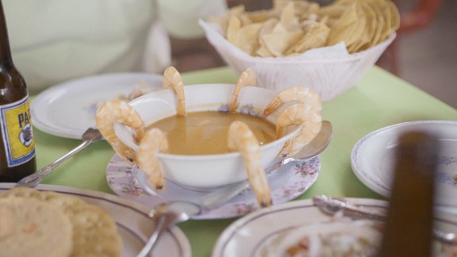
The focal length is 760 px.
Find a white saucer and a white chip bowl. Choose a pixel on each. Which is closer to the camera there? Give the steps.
White saucer: pixel (236, 207), depth ≈ 62.6 cm
White chip bowl: pixel (301, 67), depth ≈ 81.3 cm
Depths: 62.6 < 81.3
Answer: white saucer
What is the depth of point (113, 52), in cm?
111.5
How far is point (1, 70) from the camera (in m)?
0.663
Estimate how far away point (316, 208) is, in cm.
60.4
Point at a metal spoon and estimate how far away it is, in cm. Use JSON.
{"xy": [300, 155], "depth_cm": 70.3}
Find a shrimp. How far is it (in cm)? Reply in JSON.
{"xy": [250, 159], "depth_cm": 59.8}
